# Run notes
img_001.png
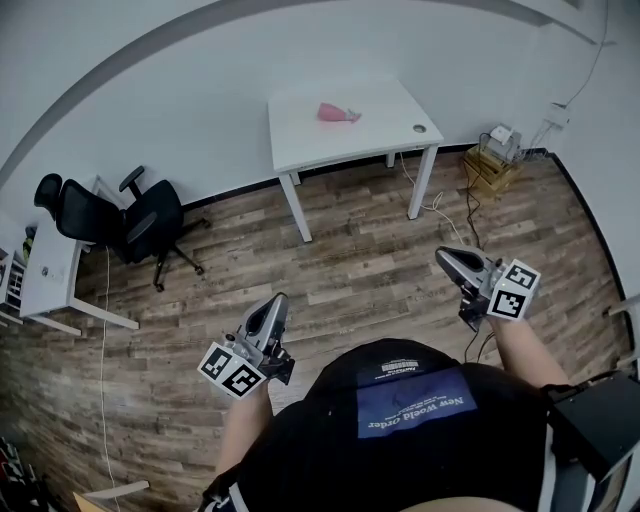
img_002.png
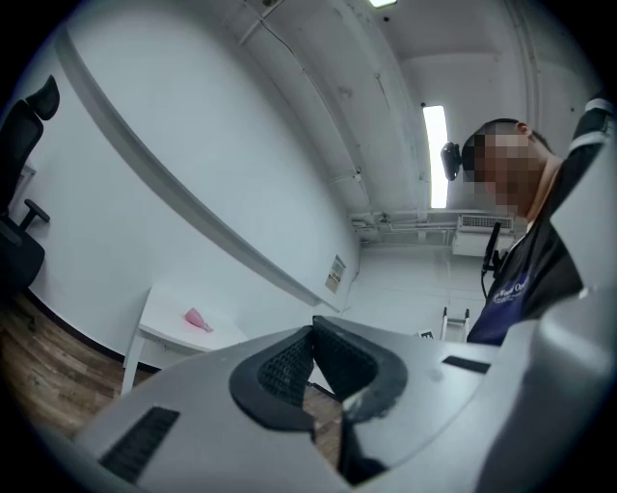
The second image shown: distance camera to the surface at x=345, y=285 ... 2.60 m
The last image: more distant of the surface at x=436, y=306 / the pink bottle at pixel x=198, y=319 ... the surface at x=436, y=306
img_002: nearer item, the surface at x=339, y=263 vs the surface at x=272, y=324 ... the surface at x=272, y=324
